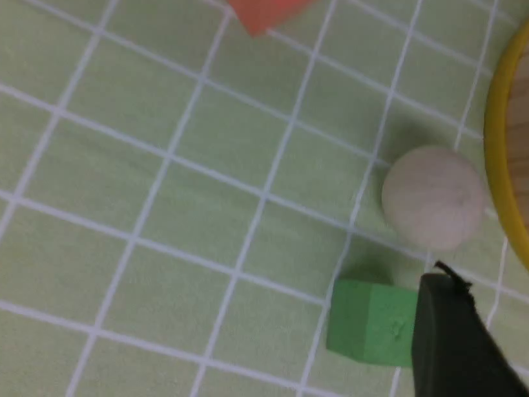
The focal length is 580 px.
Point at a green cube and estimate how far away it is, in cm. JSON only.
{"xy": [374, 307], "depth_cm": 24.7}
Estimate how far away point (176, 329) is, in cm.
24.7
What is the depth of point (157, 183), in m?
0.251
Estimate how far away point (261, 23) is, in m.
0.263
